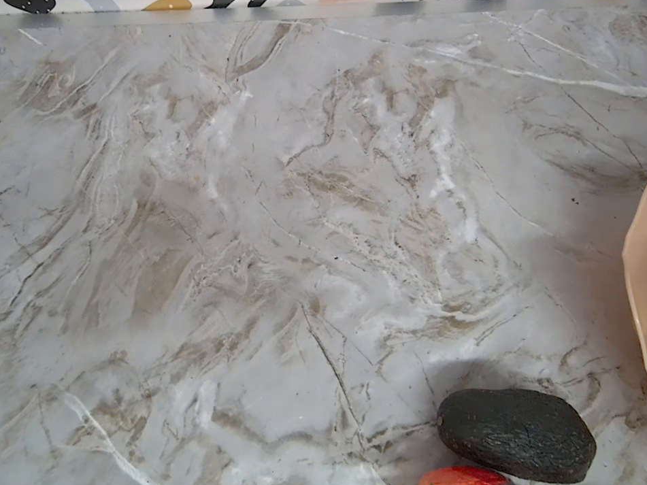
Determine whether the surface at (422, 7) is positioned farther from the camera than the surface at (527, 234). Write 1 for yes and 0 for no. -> 1
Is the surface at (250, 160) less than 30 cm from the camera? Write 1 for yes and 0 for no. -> 0
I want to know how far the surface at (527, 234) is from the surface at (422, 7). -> 25.5 cm.
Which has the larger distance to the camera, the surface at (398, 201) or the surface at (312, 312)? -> The surface at (398, 201).
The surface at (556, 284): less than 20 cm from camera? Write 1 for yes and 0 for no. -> 0
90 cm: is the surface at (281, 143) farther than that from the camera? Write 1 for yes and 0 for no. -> 0
